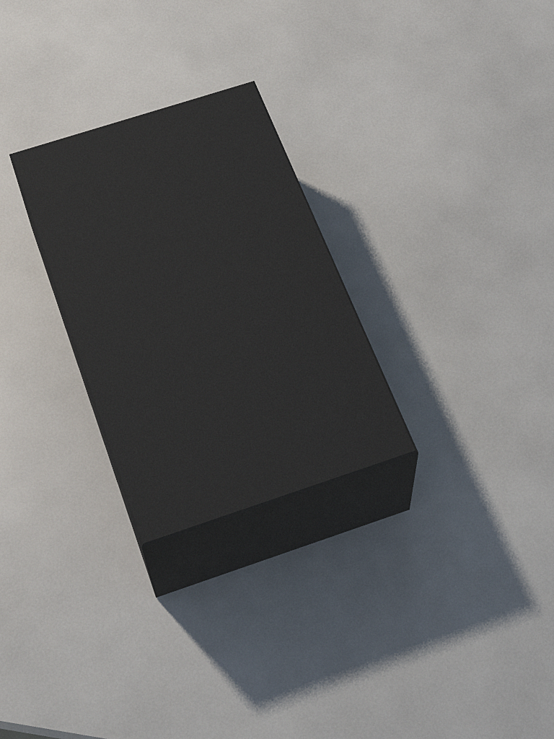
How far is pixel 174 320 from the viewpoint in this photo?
1.612 ft

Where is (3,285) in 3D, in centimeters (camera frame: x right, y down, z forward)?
(-10.1, -3.1, 55.6)

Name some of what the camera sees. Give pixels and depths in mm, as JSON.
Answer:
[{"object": "box", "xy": [214, 338], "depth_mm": 488}]

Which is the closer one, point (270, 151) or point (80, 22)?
point (270, 151)

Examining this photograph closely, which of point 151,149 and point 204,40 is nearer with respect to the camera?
point 151,149

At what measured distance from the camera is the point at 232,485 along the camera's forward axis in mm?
464

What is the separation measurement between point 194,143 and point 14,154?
6.3cm

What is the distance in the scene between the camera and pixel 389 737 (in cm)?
47.7

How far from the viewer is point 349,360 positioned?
0.48 meters

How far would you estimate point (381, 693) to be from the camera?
483mm

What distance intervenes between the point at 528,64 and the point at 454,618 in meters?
0.23

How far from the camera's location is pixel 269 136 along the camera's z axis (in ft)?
1.72

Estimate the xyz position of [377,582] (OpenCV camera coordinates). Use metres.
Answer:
(0.034, 0.071, 0.500)

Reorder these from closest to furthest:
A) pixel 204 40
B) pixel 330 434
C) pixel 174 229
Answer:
pixel 330 434 → pixel 174 229 → pixel 204 40

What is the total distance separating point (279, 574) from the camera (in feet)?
1.65

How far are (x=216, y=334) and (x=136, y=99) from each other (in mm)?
146

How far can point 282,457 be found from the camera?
1.536 ft

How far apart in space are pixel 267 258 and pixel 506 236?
0.11 metres
